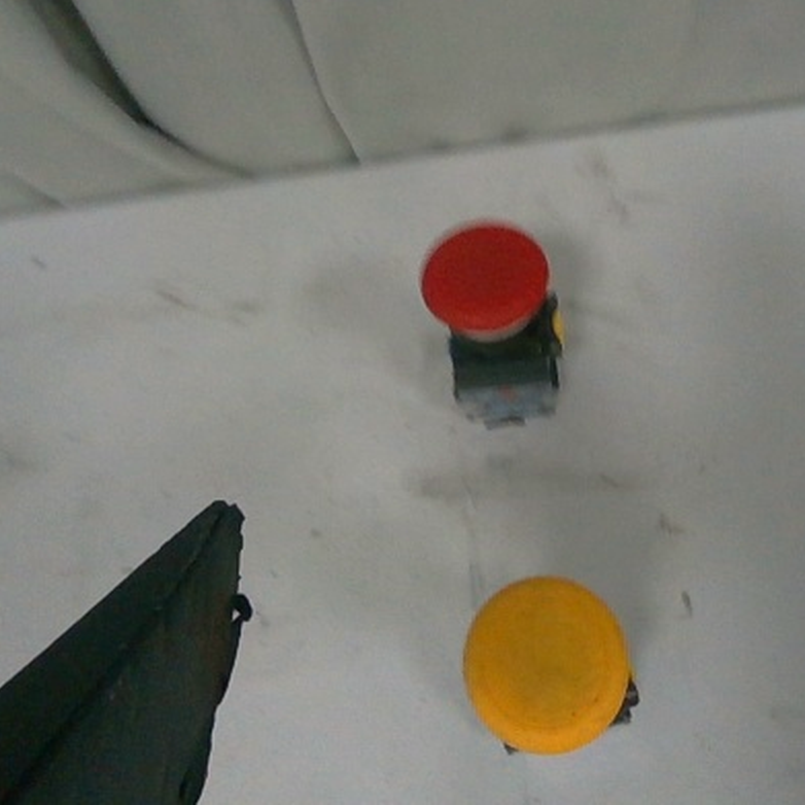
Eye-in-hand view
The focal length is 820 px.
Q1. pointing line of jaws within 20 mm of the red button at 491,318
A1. No.

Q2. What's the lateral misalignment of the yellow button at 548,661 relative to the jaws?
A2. 8 mm right.

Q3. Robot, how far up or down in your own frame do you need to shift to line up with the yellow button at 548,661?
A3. 89 mm down.

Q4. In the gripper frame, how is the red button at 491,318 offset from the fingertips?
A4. 4 mm left, 47 mm down, 128 mm forward.

